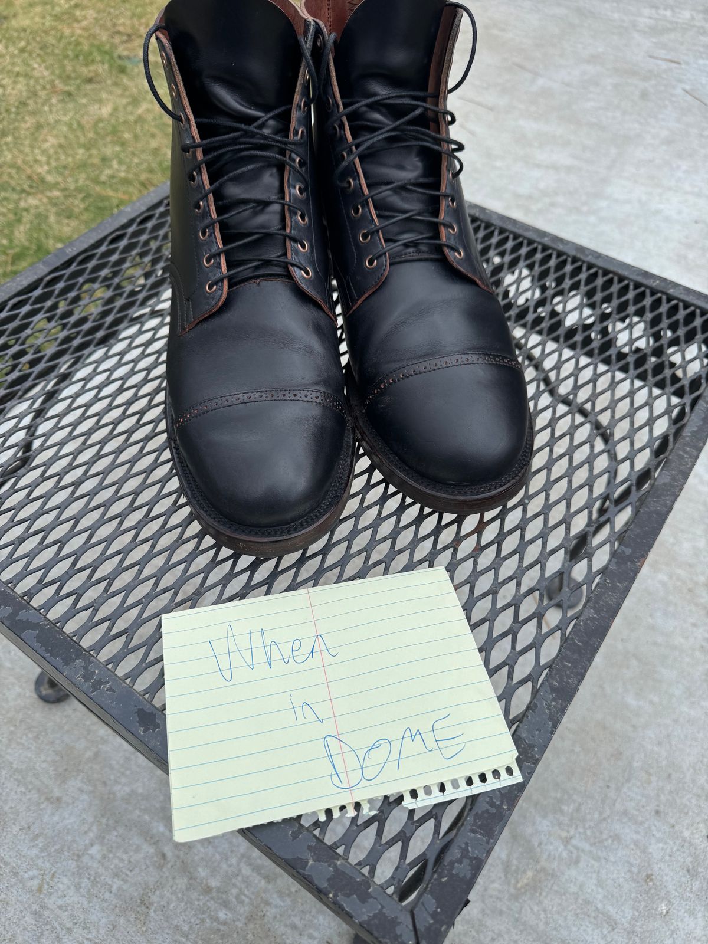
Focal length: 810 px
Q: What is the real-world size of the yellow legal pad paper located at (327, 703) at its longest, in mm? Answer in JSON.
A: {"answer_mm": 150}
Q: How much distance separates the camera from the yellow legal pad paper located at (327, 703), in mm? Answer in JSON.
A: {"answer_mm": 375}
